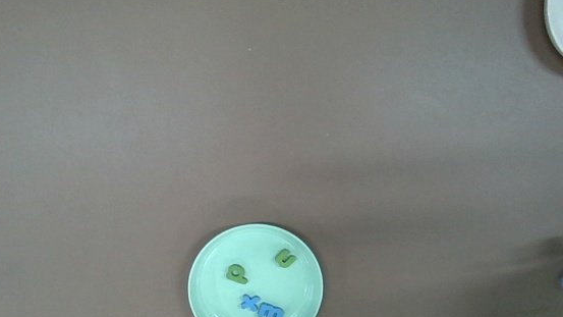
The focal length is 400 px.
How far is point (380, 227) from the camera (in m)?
0.595
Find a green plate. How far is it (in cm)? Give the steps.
Location: (208, 296)
Opposite edges: (187, 287), (323, 287)
Size in pixels = 323 − 187 = 136 px
Real size ≈ 20.1 cm
Depth = focal length × real size ÷ size in pixels = 400 × 20.1 ÷ 136 = 59.1 cm
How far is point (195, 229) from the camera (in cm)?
59.2
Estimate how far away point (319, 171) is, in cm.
57.7
